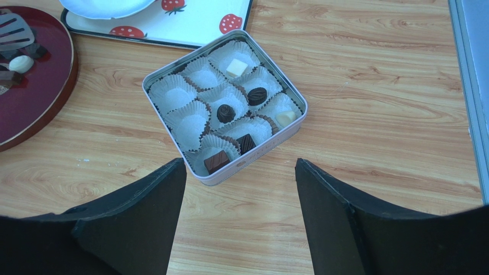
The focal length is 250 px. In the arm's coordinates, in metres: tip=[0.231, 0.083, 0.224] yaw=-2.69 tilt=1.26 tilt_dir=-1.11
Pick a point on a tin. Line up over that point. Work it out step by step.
Tin: pixel (258, 150)
Spot straight below the gripper: (245, 205)
Offset right in the image ~ 0.019 m
Offset up in the image ~ 0.066 m
Image right, in the arm's axes = (cos(yaw), sin(yaw)) = (cos(-2.69), sin(-2.69)) = (-0.900, -0.436)
Image up, in the arm's axes = (-sin(yaw), cos(yaw)) = (0.436, -0.900)
Move = offset right * image right + offset up * image up = 0.019 * (-0.900, -0.436) + 0.066 * (0.436, -0.900) = (0.012, -0.068) m
New position = tip + move = (0.231, 0.083) + (0.012, -0.068) = (0.243, 0.015) m
Length of the move = sqrt(0.012**2 + (-0.068)**2) = 0.069 m
Already lined up (within 0.02 m)? 0.069 >= 0.02, so no
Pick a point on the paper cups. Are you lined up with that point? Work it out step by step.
Paper cups: pixel (192, 121)
Spot straight below the gripper: (245, 205)
Offset right in the image ~ -0.080 m
Offset up in the image ~ 0.122 m
Image right, in the arm's axes = (cos(yaw), sin(yaw)) = (cos(-2.69), sin(-2.69)) = (-0.900, -0.436)
Image up, in the arm's axes = (-sin(yaw), cos(yaw)) = (0.436, -0.900)
Move = offset right * image right + offset up * image up = -0.080 * (-0.900, -0.436) + 0.122 * (0.436, -0.900) = (0.125, -0.075) m
New position = tip + move = (0.231, 0.083) + (0.125, -0.075) = (0.356, 0.008) m
Length of the move = sqrt(0.125**2 + (-0.075)**2) = 0.146 m
Lined up (within 0.02 m)? 0.146 >= 0.02, so no
